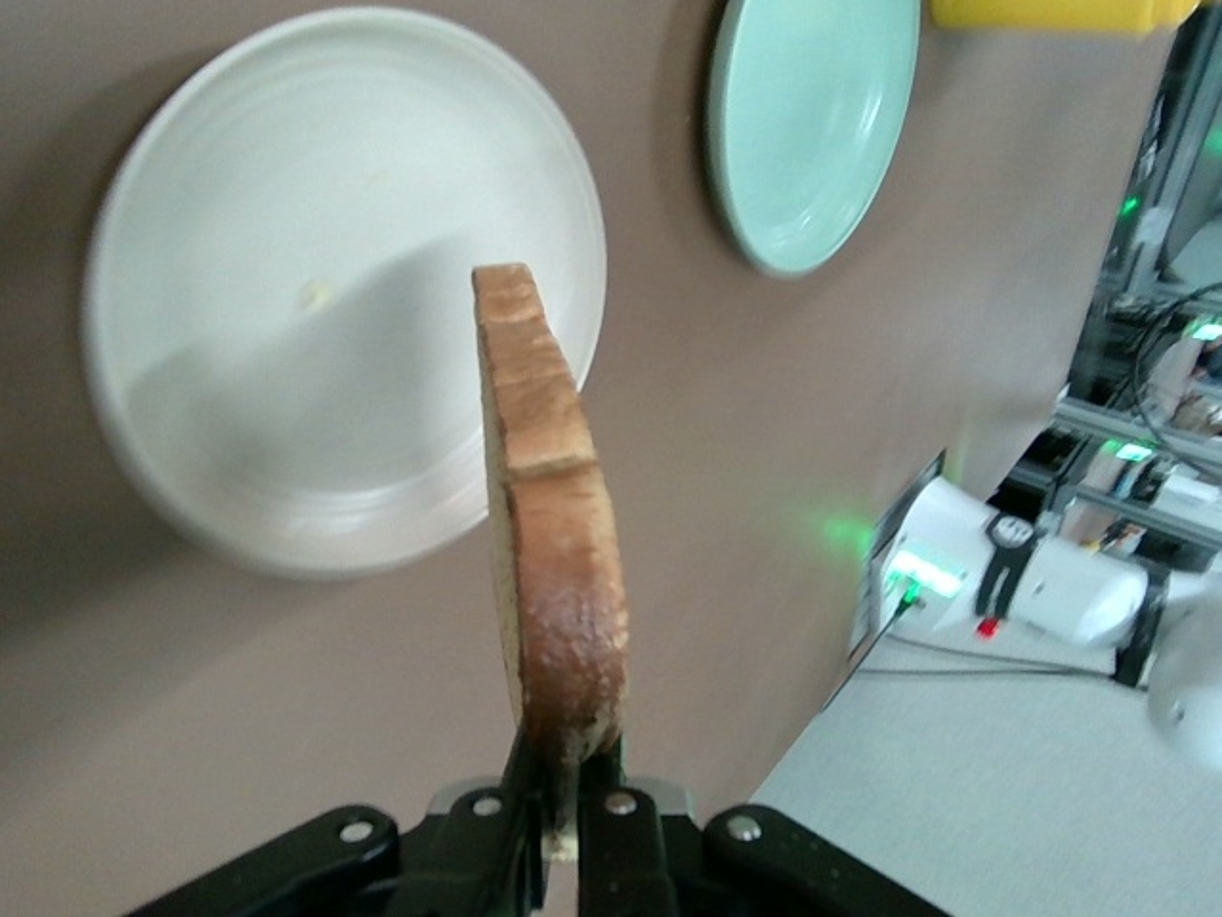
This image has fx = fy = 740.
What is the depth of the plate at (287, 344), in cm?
26.6
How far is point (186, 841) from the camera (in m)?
0.313
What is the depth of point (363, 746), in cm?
37.2
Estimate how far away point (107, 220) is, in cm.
21.2
